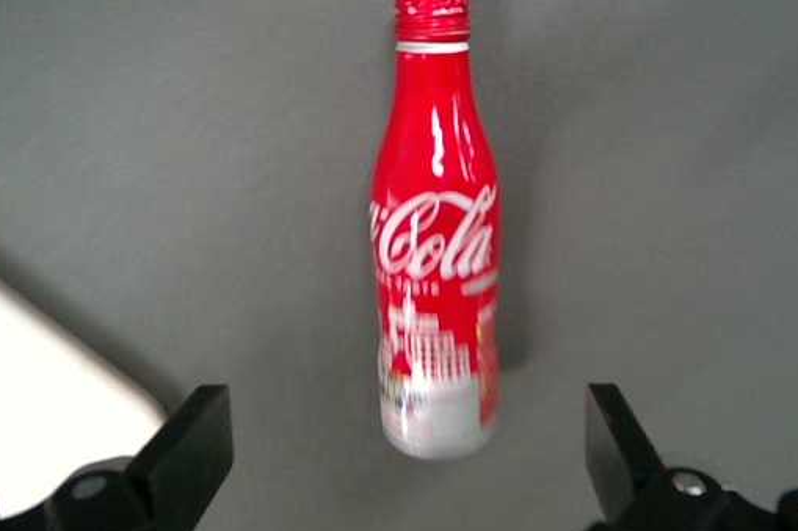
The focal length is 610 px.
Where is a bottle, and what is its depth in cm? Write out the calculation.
Position in the image: (436, 237)
Edge pixels: (370, 223), (500, 223)
Apparent size = 500 - 370 = 130 px
Physical size ≈ 4.7 cm
Depth = focal length * physical size / apparent size = 610 * 4.7 / 130 = 22.1 cm
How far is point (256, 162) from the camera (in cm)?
25.7
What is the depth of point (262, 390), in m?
0.287
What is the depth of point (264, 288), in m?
0.273
